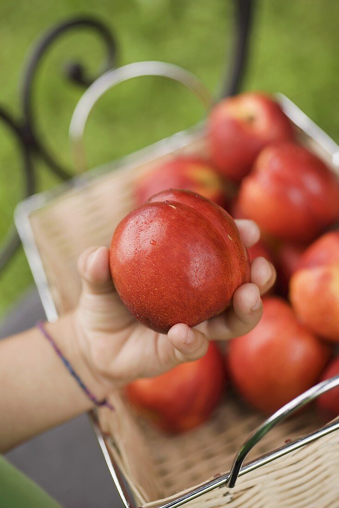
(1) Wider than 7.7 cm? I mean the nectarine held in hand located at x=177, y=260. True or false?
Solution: false
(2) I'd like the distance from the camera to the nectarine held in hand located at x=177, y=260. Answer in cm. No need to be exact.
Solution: 32
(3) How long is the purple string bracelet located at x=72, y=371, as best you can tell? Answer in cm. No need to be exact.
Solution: 6
